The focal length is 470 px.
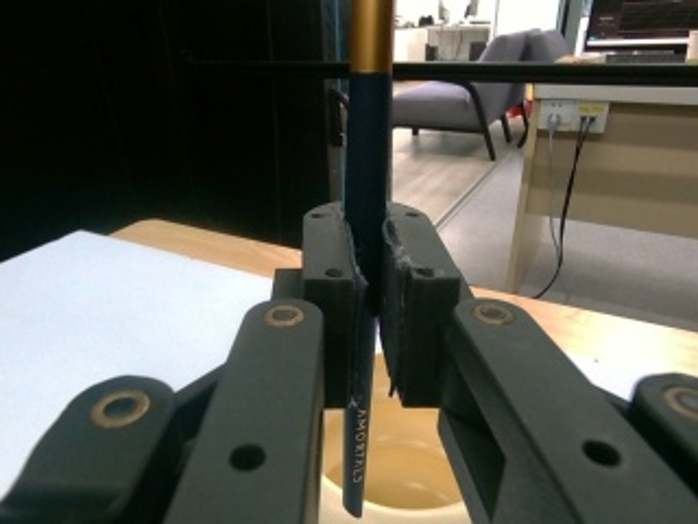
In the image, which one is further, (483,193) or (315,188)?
(483,193)

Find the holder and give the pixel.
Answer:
[398, 468]

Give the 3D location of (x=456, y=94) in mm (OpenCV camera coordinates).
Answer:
(699, -1084, 3095)

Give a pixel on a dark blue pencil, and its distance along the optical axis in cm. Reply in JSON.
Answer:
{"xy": [367, 164], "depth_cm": 8.3}

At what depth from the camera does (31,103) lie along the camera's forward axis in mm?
1131

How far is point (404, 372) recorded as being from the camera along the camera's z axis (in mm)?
77

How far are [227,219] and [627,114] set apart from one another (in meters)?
1.223

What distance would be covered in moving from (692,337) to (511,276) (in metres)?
1.212

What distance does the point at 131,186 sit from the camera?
4.784ft

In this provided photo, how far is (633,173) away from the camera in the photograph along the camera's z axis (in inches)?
51.43

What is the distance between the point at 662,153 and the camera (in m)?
1.262

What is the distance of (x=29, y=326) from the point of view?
411 millimetres

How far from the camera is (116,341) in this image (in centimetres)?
38.8

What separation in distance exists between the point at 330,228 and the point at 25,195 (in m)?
1.351

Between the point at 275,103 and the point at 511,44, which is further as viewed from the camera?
the point at 511,44

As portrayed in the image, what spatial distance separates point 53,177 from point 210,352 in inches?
43.68

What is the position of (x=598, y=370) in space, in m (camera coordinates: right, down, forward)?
(0.179, 0.078, 0.343)

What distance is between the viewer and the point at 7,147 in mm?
1095

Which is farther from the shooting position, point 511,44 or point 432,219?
point 511,44
